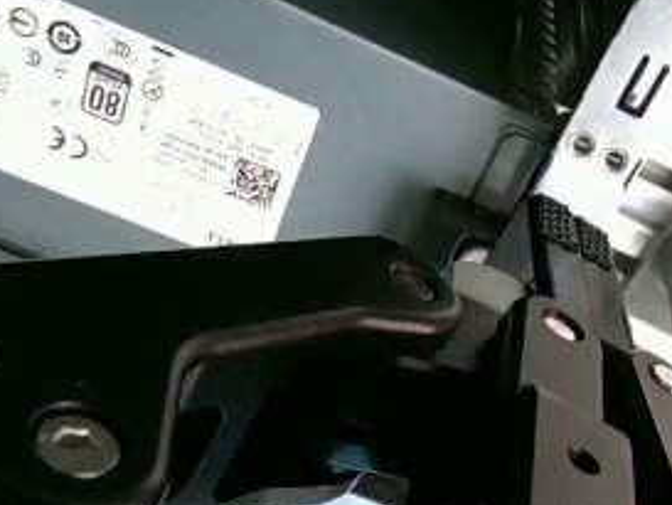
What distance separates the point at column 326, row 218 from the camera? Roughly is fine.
~219 mm
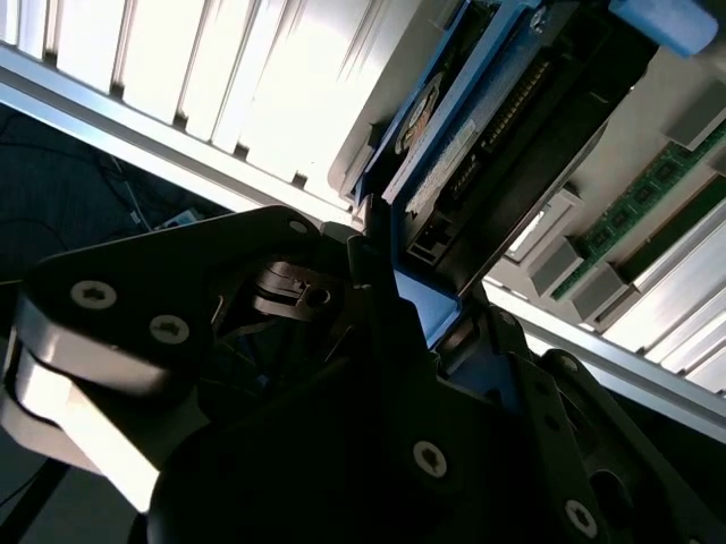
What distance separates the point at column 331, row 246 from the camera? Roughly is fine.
~116 mm
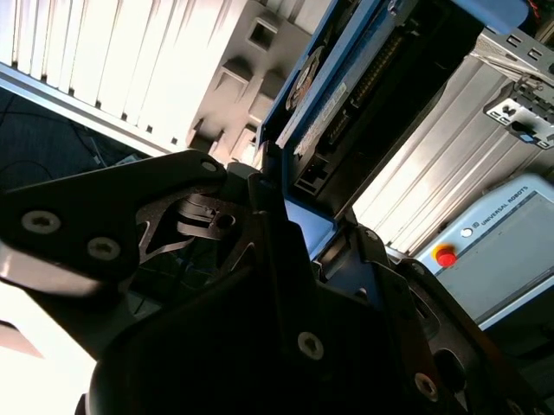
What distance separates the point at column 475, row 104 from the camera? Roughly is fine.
~465 mm
